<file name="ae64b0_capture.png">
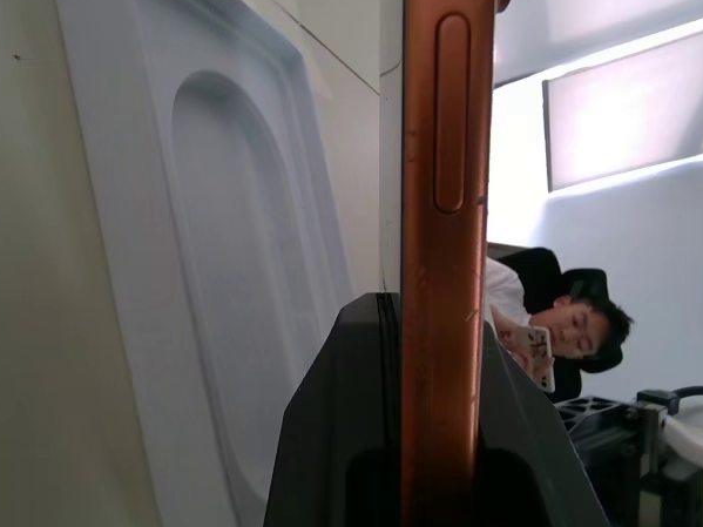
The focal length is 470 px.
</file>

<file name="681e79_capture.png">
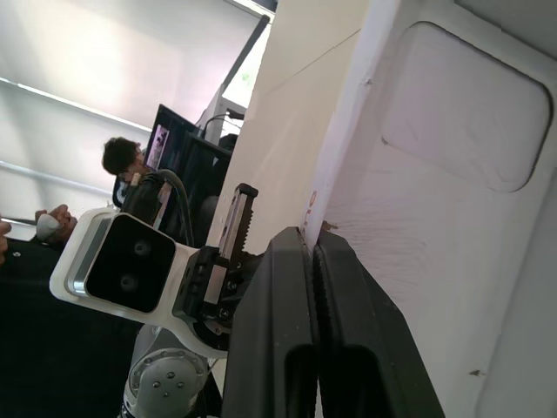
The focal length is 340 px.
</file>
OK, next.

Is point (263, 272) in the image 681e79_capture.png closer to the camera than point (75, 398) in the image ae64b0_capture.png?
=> yep
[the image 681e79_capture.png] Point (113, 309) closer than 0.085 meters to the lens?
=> nope
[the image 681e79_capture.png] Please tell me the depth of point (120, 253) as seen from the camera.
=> ~0.171 meters
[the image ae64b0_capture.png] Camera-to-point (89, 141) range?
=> ~0.115 meters
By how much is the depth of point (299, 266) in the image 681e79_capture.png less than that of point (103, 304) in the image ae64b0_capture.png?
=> 0.036 meters
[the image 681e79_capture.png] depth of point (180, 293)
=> ~0.183 meters
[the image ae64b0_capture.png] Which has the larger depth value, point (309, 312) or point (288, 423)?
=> point (309, 312)
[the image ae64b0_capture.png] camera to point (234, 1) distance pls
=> ~0.198 meters
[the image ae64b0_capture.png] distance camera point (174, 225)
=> ~0.129 meters
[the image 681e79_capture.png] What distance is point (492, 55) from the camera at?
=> ~0.131 meters
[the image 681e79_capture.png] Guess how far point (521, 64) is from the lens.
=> ~0.133 meters
